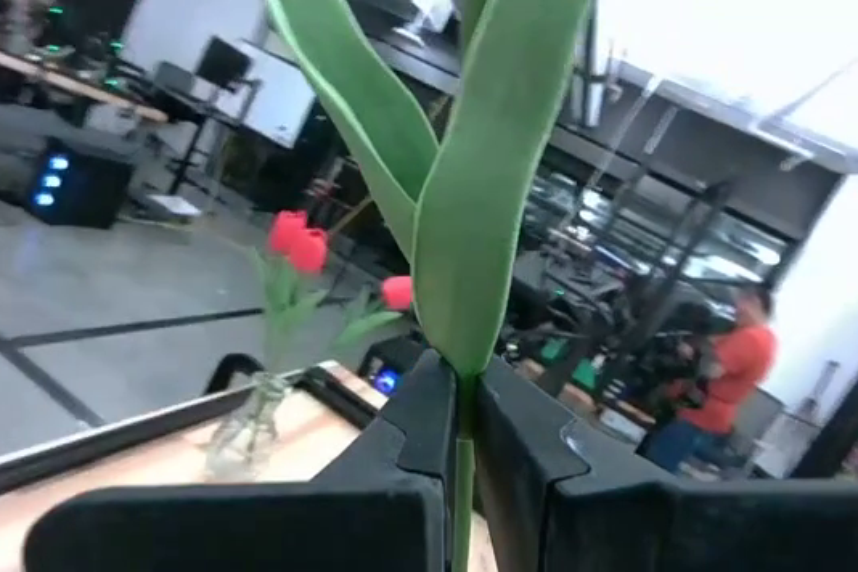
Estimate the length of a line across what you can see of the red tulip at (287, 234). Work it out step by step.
True span ~ 4.3 cm
Opposite edges: (287, 211), (287, 251)
Apparent span = 251 - 211 = 40 px
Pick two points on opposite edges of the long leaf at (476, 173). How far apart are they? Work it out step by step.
True span ~ 1.7 cm
Opposite edges: (435, 162), (528, 188)
Apparent span = sqrt((528 - 435)**2 + (188 - 162)**2) = 97 px
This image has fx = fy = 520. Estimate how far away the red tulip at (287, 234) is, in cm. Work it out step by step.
Depth = focal length * true span / apparent span = 520 * 4.3 / 40 = 55.9 cm
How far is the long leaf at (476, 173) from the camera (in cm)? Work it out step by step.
Depth = focal length * true span / apparent span = 520 * 1.7 / 97 = 9.1 cm
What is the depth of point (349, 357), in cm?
356.3
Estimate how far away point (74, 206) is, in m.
3.231
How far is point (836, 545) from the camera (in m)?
0.036
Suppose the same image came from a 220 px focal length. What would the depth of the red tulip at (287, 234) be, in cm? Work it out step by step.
Depth = focal length * true span / apparent span = 220 * 4.3 / 40 = 23.6 cm
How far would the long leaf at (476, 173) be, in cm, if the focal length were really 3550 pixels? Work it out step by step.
Depth = focal length * true span / apparent span = 3550 * 1.7 / 97 = 62.2 cm
